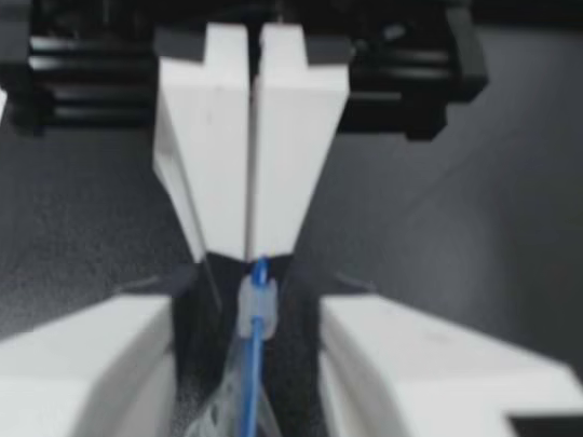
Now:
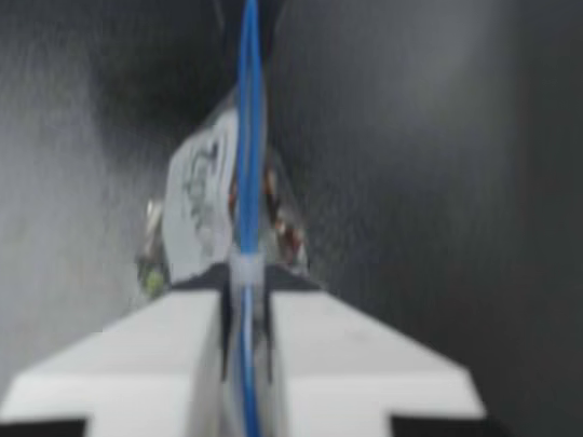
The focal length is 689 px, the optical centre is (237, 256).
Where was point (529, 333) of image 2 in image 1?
out of view
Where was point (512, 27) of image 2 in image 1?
[507, 280]
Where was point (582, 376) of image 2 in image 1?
out of view
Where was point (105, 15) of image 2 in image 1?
[111, 285]
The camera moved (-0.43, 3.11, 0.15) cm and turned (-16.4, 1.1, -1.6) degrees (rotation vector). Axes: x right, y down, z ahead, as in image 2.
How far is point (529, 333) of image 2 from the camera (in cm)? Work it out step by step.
Match in image 1: out of view, so can't triangulate
Depth by eye ≈ 30.9 cm
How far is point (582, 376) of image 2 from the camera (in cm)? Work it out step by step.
Match in image 1: out of view, so can't triangulate
Depth by eye ≈ 30.7 cm
